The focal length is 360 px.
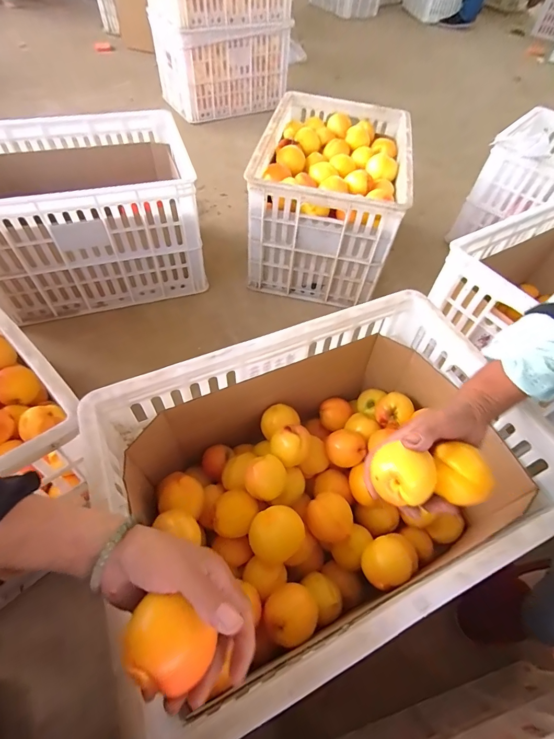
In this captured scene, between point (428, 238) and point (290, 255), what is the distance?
588 mm

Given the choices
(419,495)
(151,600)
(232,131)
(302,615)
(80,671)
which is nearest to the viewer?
(151,600)

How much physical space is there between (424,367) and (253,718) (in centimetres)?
47.0

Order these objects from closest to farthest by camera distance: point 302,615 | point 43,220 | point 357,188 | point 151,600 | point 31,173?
point 151,600
point 302,615
point 43,220
point 357,188
point 31,173

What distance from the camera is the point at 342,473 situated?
582 mm

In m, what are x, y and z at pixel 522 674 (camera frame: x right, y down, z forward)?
(0.348, 0.433, 0.511)

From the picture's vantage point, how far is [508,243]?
739 mm

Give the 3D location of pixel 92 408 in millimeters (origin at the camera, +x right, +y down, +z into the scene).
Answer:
(-214, 46, 418)

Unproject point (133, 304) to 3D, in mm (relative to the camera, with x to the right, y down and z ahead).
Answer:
(-368, -166, 920)

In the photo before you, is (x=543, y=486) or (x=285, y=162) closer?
(x=543, y=486)

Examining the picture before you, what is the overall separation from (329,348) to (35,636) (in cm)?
61.0

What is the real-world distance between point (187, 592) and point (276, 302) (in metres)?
0.825

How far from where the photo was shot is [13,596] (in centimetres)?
54.4

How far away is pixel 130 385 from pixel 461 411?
0.374m

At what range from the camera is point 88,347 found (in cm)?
92.6

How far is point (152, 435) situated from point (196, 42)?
1497 millimetres

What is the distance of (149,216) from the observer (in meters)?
0.758

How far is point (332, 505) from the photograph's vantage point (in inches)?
19.93

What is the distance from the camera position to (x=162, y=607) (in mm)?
249

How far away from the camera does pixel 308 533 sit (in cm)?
52.1

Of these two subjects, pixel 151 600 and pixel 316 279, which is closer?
pixel 151 600

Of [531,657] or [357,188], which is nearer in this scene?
[531,657]

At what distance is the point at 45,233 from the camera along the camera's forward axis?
724mm
